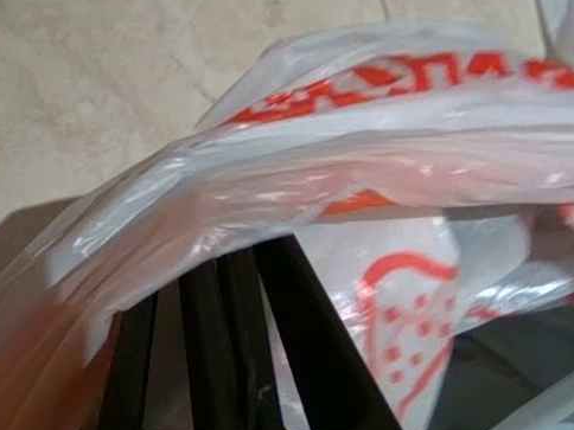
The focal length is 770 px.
is pixel (64,63) more distant from the lens than pixel (311,4)
[a] No
[b] Yes
a
Distance from camera to pixel (110,39): does it exceed 1 m?
[a] No
[b] Yes
a
How far does pixel (49,139) sit from pixel (64,63)?
[a] 0.043 m
[b] 0.089 m
a
What's the depth of pixel (49,139) in this frame?
[a] 1.534 m
[b] 0.772 m
[c] 0.389 m
c
what depth is pixel (71,146) at
[a] 0.818 m
[b] 0.393 m
[c] 0.567 m
b
distance from camera to pixel (71,69)?
[a] 0.085 m
[b] 0.869 m
[c] 0.400 m
[d] 0.184 m
c
How far off is pixel (71,146) from pixel (110,39)?
[a] 0.293 m
[b] 0.107 m
[c] 0.177 m
[d] 0.065 m
d
i need the depth for pixel (146,24)
[a] 0.681 m
[b] 0.422 m
b
